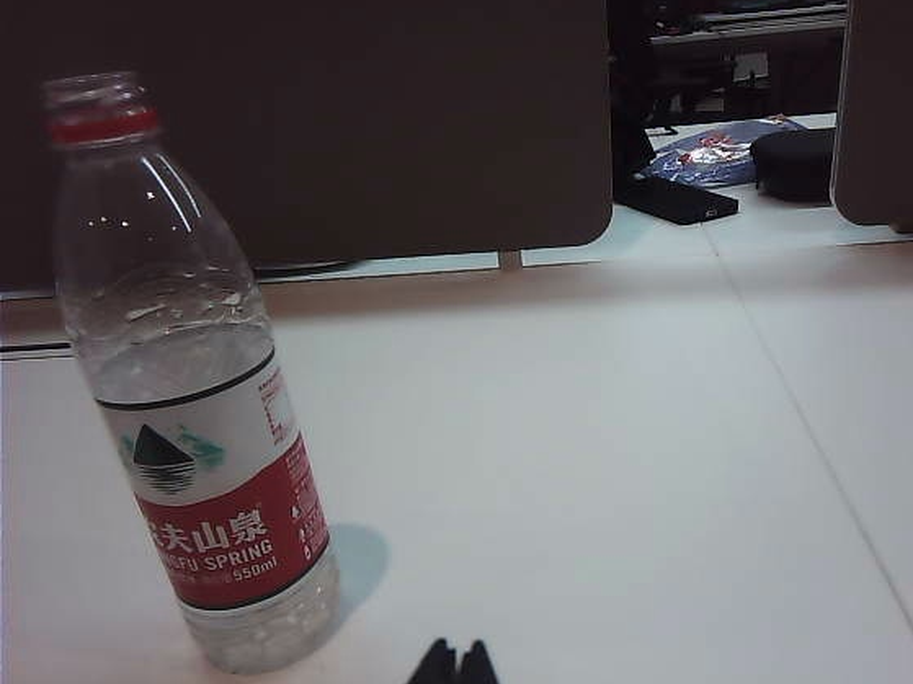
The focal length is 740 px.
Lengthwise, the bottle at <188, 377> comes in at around 22.4 centimeters.
